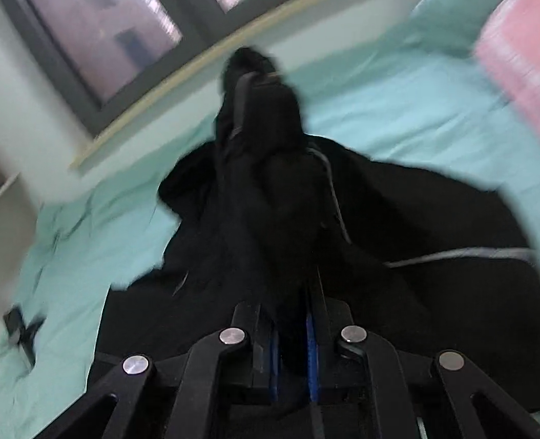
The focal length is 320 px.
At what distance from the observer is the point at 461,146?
357 millimetres

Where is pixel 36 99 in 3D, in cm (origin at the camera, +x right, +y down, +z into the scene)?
(-86.3, -40.8, 84.8)

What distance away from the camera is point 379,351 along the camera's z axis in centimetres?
7.2

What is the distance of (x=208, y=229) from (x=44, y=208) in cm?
107.5

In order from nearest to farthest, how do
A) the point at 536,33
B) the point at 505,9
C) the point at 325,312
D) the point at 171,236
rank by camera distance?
the point at 325,312 < the point at 536,33 < the point at 505,9 < the point at 171,236

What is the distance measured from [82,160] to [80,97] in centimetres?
22.9

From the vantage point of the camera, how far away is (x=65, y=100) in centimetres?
93.0

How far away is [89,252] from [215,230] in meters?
0.564

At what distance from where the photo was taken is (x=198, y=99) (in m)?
0.806

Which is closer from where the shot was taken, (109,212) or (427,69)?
(427,69)

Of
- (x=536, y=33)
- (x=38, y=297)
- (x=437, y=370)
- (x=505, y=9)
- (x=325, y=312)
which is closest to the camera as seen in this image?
(x=437, y=370)

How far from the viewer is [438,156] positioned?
37.3 centimetres

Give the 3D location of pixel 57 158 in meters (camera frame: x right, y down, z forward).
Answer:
(-0.839, -0.216, 1.009)

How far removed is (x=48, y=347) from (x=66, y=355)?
14.2cm

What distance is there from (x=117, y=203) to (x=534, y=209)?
101.4 cm

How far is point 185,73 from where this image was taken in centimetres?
74.3

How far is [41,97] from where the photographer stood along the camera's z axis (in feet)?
2.781

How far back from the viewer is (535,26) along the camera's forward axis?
0.247 metres

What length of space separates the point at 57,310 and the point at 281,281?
90.3 centimetres

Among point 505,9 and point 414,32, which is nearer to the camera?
point 505,9

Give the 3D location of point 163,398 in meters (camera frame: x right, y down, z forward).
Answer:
(-0.028, 0.046, 0.068)

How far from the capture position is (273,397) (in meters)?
0.072

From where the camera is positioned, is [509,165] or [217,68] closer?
[509,165]
